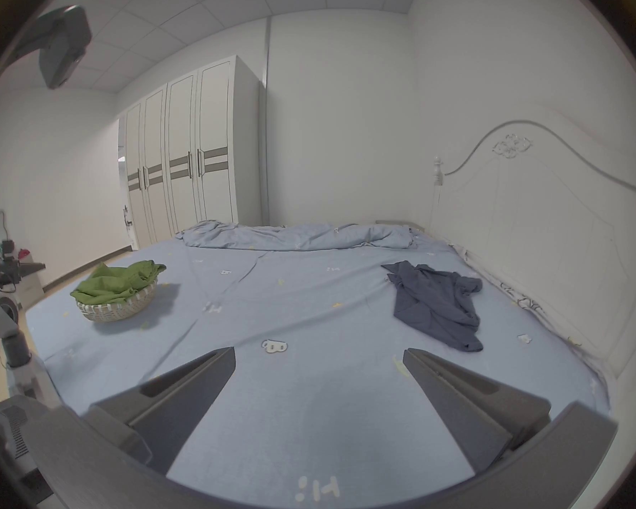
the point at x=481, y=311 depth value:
16.1 inches
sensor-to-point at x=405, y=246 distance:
35.7 inches
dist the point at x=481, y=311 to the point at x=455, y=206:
29.8 inches
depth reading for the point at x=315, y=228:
43.0 inches
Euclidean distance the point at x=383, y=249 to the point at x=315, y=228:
16.1 inches
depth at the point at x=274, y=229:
46.8 inches
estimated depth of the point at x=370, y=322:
16.1 inches
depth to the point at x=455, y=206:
36.2 inches
